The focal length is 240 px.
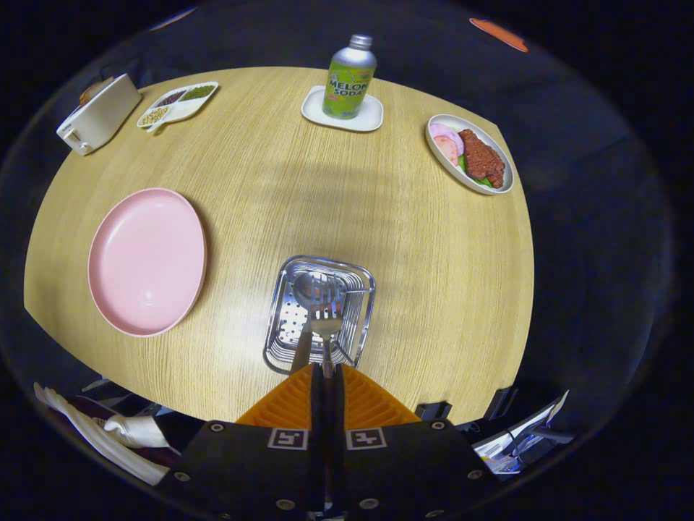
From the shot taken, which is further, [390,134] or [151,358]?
[390,134]

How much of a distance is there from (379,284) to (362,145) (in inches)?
9.57

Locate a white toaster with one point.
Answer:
(97, 113)

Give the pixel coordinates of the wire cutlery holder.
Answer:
[367,291]

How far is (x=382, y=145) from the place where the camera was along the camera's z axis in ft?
1.098

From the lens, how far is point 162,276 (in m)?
0.226

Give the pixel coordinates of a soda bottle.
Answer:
[350,77]

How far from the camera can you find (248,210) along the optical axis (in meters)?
0.274

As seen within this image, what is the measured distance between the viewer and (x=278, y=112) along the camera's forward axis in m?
0.314

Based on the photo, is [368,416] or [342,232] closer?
[368,416]

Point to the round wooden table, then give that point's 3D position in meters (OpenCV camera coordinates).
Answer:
[293,181], at (-0.069, -0.120, 0.294)

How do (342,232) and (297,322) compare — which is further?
(342,232)

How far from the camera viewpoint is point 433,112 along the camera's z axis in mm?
383

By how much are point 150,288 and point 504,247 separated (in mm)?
535

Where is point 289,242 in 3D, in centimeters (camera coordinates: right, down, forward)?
(-6.8, -2.6, 27.6)

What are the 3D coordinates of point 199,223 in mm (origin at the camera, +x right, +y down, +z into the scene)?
(-165, -50, 228)

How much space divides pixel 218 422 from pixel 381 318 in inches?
9.23

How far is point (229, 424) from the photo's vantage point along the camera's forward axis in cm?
5.9

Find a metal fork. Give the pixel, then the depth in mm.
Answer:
[325, 323], 170 mm

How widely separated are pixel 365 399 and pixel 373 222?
24.7 cm

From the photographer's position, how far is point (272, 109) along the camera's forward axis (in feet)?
1.030

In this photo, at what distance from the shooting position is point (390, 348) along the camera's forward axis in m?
0.269

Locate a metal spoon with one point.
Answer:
(311, 289)
